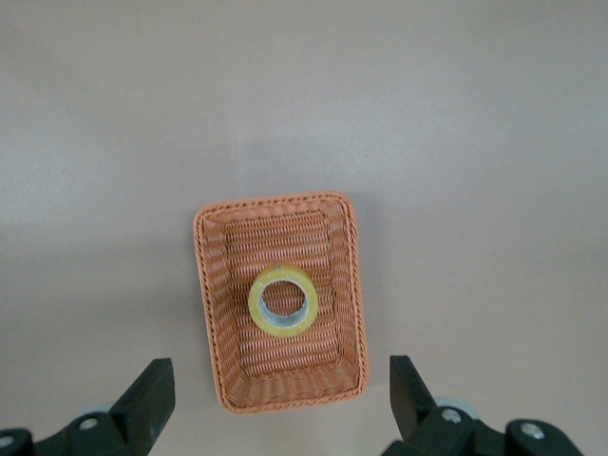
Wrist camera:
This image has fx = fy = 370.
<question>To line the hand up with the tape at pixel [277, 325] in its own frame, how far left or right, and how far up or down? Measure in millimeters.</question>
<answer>You'd move 31 millimeters to the left and 143 millimeters down.</answer>
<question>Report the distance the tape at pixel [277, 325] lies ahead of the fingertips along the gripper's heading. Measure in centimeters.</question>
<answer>Looks like 41.5 centimeters.</answer>
